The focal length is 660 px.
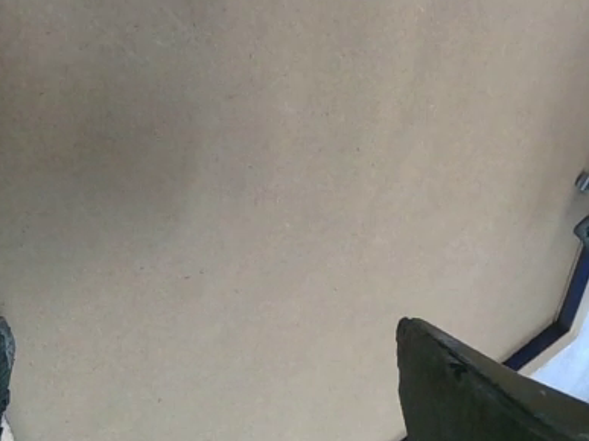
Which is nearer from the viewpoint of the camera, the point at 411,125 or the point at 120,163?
the point at 120,163

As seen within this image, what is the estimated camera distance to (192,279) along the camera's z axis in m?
0.18

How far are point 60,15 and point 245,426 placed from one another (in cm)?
16.3

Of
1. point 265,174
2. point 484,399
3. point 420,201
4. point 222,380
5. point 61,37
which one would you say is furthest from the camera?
point 420,201

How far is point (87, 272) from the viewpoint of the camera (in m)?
0.15

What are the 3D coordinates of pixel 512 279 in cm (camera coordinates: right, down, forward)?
(10.5, 2.9, 33.7)

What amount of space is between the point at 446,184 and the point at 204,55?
0.428ft

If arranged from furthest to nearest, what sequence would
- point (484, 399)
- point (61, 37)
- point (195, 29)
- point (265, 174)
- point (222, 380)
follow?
1. point (222, 380)
2. point (265, 174)
3. point (195, 29)
4. point (61, 37)
5. point (484, 399)

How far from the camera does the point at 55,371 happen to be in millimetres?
163

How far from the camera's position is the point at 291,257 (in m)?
0.21

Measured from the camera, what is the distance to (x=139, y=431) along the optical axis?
0.20 metres

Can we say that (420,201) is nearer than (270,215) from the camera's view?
No

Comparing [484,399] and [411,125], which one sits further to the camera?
[411,125]

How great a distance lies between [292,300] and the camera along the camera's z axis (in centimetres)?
21.9

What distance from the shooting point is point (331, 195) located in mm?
208

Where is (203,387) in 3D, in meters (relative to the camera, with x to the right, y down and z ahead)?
(-0.030, 0.054, 0.208)

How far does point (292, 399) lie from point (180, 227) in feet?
0.35

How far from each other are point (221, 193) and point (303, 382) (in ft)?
0.34

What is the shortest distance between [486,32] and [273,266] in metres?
0.10

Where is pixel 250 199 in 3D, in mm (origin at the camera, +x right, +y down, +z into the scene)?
(-13, -6, 183)

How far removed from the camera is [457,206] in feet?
0.88

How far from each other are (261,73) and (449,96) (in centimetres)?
8.8

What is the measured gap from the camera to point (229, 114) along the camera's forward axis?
164 millimetres
